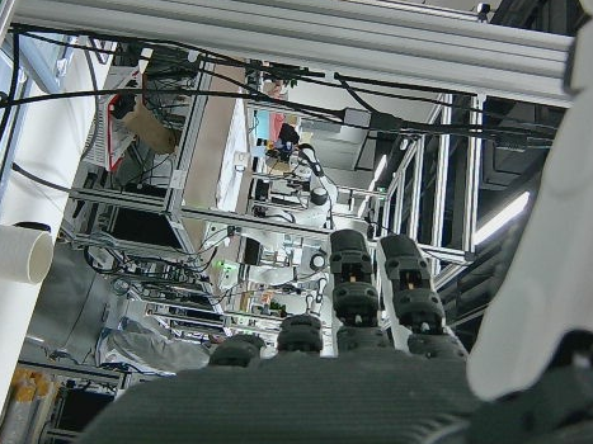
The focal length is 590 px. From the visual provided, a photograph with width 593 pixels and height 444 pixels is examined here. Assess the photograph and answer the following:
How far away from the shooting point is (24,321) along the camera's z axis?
3.760ft

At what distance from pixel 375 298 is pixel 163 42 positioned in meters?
0.416

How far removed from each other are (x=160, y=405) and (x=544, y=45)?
21.35 inches

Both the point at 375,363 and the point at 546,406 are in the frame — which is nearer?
the point at 546,406

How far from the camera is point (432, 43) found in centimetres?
52.9

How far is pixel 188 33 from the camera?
1.748 ft

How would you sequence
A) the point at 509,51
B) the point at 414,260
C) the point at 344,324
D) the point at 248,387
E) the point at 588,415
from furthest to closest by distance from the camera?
the point at 509,51
the point at 414,260
the point at 344,324
the point at 248,387
the point at 588,415

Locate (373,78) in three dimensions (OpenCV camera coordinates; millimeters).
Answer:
(73, -136, 548)

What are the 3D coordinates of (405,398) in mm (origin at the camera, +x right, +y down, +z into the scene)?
(16, 26, 86)

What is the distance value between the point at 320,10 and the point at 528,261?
1.642 ft

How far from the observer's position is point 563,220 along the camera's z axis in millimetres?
72

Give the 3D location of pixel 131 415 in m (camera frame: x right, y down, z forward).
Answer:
(-0.023, 0.027, 0.084)

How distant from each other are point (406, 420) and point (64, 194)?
1.223 metres

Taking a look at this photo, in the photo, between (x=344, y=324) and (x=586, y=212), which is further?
(x=344, y=324)

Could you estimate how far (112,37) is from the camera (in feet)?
1.801

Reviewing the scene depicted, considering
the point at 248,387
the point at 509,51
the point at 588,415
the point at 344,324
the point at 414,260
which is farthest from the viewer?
the point at 509,51

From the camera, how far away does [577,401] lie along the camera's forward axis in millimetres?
64

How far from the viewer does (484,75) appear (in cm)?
53.0

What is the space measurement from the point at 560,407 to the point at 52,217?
120.6cm

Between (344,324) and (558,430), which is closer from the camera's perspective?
(558,430)

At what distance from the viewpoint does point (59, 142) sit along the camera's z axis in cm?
113.1

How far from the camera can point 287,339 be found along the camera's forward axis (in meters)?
0.192

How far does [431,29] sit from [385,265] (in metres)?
0.374
